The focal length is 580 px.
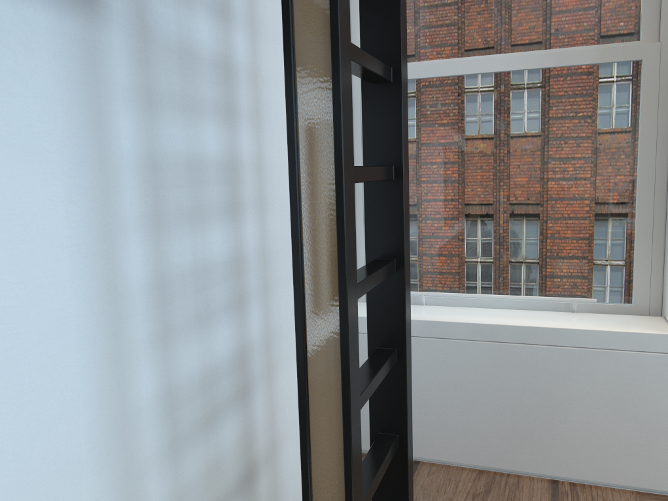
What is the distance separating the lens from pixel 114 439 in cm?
132

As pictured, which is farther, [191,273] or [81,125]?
[191,273]

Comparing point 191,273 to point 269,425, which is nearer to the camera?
point 191,273

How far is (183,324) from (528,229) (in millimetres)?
1779

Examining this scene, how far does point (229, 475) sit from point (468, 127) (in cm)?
186

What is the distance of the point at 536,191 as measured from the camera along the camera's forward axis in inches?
106

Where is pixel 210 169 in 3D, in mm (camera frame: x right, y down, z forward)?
(-357, -235, 1675)

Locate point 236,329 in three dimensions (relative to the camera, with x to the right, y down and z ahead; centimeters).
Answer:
(-31, 25, 184)

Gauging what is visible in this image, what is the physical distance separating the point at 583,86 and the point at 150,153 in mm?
1985

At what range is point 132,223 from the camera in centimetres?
136

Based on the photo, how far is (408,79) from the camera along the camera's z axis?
281 centimetres

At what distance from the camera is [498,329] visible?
2501 mm

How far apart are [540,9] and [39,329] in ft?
8.02

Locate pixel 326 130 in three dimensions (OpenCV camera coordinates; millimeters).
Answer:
(-16, -239, 1154)

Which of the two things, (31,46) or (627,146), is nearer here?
(31,46)

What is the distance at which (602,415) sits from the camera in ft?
7.90

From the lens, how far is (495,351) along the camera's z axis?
8.26ft

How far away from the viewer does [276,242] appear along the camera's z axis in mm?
2102

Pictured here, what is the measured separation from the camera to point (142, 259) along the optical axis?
4.58 feet

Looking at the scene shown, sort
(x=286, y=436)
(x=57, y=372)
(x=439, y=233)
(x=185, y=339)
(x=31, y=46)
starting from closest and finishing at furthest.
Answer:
(x=31, y=46) < (x=57, y=372) < (x=185, y=339) < (x=286, y=436) < (x=439, y=233)

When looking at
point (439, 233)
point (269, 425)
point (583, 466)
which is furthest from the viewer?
point (439, 233)

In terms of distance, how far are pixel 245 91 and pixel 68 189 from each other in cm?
83

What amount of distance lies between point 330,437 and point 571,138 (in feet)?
6.41
